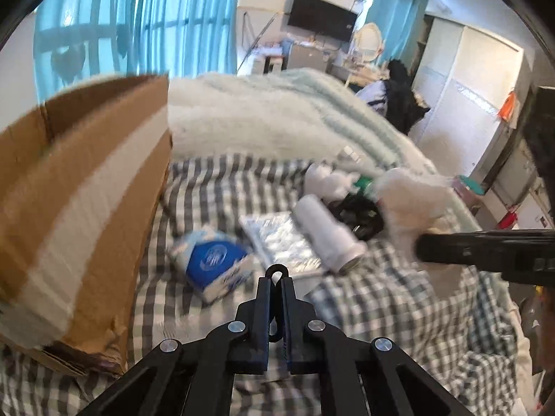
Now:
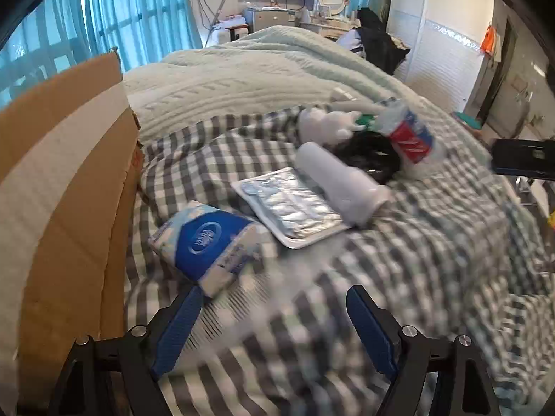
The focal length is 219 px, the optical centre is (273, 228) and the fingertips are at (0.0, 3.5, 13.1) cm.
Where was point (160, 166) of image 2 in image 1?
[183, 186]
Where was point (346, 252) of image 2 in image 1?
[317, 290]
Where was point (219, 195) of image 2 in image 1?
[228, 225]
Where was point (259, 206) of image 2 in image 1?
[258, 241]
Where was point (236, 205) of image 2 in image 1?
[240, 236]
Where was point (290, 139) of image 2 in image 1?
[296, 188]
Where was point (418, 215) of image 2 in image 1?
[388, 271]
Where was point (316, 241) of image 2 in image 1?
[297, 278]
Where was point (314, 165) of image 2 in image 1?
[309, 216]
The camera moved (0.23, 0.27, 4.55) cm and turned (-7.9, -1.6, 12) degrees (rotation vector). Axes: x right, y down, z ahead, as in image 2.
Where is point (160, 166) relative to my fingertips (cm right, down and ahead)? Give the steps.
In image 1: (183, 186)
Lens distortion: too large to triangulate
Estimated depth ≈ 20.2 cm
Right of the camera ≈ -11.9 cm
Down from the camera ≈ -6.5 cm
From the fingertips = (right, down, depth) − fingertips = (-11.9, -6.5, 20.2) − (0.0, 3.5, 13.1) = (-11.9, -10.0, 7.1) cm
Is that point where the fingertips would close? no
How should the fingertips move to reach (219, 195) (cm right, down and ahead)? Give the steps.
In image 1: (228, 225)
Lens distortion: too large to triangulate
Estimated depth ≈ 18.4 cm
Right of the camera = (x − centre x) × depth / focal length = (219 − 273) × 18.4 / 219 = -4.5 cm
Down from the camera = (y − centre y) × depth / focal length = (195 − 228) × 18.4 / 219 = -2.8 cm
From the fingertips = (right, down, depth) − fingertips = (-4.5, -2.8, 18.4) − (0.0, 3.5, 13.1) = (-4.5, -6.3, 5.3) cm
Is that point where the fingertips would close? no
